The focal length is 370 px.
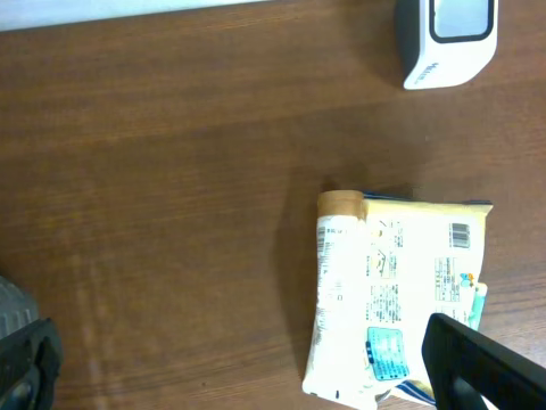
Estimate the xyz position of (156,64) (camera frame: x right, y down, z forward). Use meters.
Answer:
(-0.138, -0.166, 0.427)

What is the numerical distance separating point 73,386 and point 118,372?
0.047 metres

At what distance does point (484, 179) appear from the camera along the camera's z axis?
46.4 centimetres

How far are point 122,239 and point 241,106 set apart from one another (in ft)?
0.669

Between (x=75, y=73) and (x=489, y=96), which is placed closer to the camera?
(x=75, y=73)

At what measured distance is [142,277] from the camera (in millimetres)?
388

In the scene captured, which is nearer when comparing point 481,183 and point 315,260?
point 315,260

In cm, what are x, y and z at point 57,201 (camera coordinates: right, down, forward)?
(-23.7, -0.4, 38.7)

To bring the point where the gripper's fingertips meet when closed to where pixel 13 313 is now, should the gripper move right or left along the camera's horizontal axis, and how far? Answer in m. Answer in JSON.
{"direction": "left", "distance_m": 0.224}

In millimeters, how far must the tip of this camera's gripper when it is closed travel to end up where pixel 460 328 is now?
51

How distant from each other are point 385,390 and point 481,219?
19.5cm

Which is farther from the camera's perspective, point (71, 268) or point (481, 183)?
point (481, 183)

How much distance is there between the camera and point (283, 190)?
1.397 ft

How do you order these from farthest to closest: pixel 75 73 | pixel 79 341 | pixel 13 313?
pixel 75 73, pixel 79 341, pixel 13 313

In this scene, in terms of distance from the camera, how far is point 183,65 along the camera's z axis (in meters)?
0.431

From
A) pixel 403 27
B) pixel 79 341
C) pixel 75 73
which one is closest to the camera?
pixel 79 341

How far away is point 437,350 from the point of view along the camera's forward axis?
0.093 m

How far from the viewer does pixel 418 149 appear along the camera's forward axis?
1.500 ft

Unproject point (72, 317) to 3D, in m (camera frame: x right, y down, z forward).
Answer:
(-0.211, 0.118, 0.371)

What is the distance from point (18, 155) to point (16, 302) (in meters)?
0.164

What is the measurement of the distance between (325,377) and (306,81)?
0.330m

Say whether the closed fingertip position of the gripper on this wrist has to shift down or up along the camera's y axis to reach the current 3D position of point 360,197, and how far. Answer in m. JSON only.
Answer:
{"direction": "up", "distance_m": 0.041}

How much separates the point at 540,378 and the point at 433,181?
418 mm

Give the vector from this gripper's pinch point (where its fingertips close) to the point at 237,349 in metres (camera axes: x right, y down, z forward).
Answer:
(-0.031, 0.120, 0.297)

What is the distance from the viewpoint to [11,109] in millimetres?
394

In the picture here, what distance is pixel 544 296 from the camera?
17.77 inches

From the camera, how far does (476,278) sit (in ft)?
1.210
